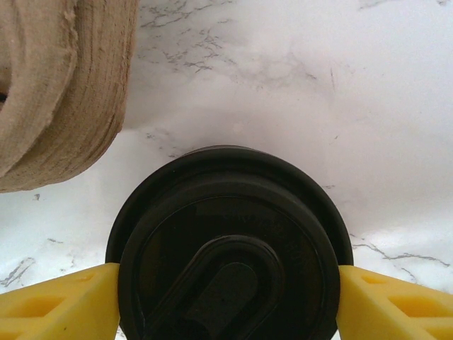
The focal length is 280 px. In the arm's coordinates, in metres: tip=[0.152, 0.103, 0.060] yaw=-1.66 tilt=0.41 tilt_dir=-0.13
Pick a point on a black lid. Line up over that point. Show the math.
Black lid: at (226, 241)
Where the gripper would land: (227, 278)
Gap right in the picture: about 0.000 m
Gap up in the picture: about 0.015 m
Picture right, in the arm's axes = (cos(yaw), sin(yaw)) = (cos(-1.66), sin(-1.66)) = (-0.089, -0.996)
Picture up, in the arm's axes = (-sin(yaw), cos(yaw)) = (0.996, -0.089)
Move = gap right * picture right + gap up * picture up = 0.000 * (-0.089, -0.996) + 0.015 * (0.996, -0.089) = (0.015, -0.001) m
Goal = tip + move = (0.152, 0.103) + (0.015, -0.001) = (0.167, 0.102) m
Length of the move = sqrt(0.015^2 + (-0.001)^2) = 0.015 m
Lined up to begin with (within 0.02 m)? 0.015 < 0.02, so yes
